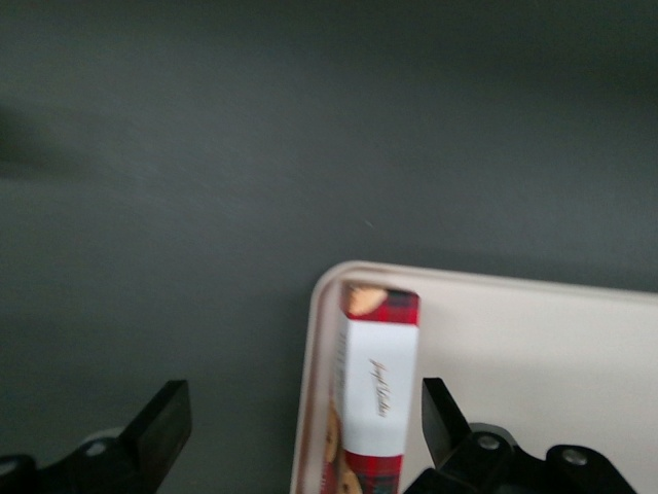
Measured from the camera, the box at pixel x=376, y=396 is 22.8 cm away.
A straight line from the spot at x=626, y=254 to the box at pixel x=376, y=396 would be 22.5 cm long.
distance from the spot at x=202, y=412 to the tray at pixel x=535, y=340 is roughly 25.1 cm
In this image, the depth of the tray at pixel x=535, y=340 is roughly 29.4 cm.
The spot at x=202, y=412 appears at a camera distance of 28.9 cm.
